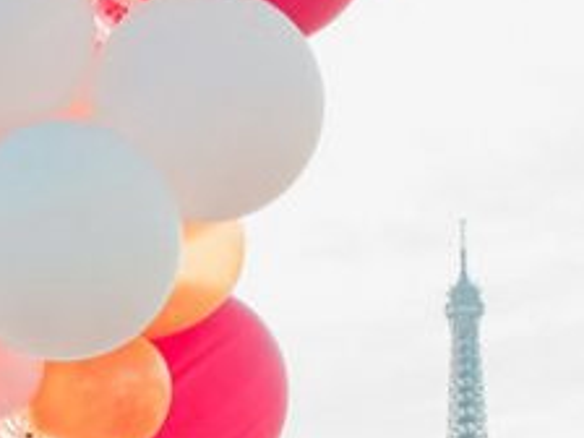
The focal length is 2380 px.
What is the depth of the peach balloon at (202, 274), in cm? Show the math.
Opposite edges: (238, 222), (150, 339)
Real span ≈ 25.6 cm
Apparent span = √((238 − 150)² + (339 − 222)²) = 146 px
Distance = focal length × real span / apparent span = 2380 × 25.6 / 146 = 417.3 cm
